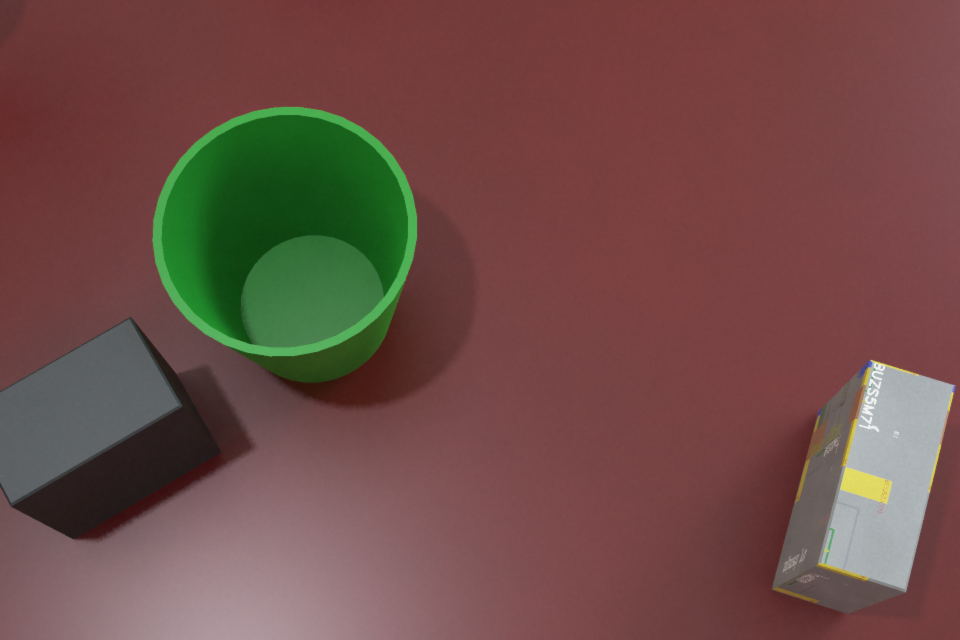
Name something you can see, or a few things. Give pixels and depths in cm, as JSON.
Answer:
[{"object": "cup", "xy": [288, 240], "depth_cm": 59.8}]

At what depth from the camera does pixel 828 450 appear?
0.533 metres

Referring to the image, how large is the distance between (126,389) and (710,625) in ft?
0.759

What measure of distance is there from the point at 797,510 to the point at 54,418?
0.886 ft

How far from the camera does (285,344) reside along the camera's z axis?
23.06 inches

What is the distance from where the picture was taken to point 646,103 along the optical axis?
2.030 ft

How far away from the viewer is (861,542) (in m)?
0.488

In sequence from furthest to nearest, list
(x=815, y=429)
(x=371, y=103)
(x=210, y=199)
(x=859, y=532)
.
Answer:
(x=371, y=103) > (x=815, y=429) > (x=210, y=199) > (x=859, y=532)

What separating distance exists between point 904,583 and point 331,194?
248 millimetres

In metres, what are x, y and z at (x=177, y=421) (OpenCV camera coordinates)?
(-0.103, 0.035, 0.512)

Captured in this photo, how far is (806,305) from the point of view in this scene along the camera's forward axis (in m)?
0.595

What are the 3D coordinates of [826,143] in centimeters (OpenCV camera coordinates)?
(14.2, -7.2, 61.4)

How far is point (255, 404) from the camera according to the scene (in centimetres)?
58.3

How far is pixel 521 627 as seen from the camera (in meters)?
0.560

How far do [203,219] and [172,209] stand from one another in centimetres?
2.7

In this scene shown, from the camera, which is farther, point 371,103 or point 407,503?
point 371,103

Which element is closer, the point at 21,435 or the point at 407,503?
the point at 21,435

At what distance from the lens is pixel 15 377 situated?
586 millimetres
